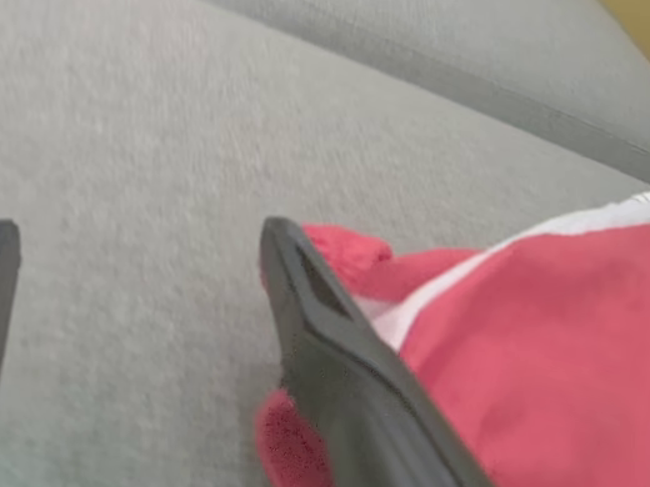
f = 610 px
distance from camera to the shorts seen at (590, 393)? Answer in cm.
18.3cm
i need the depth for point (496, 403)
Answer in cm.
16.5cm
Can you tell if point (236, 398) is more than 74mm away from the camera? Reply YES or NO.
YES
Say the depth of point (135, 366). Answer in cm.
15.2cm
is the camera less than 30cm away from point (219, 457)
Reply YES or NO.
YES
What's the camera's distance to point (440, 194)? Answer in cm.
28.7cm
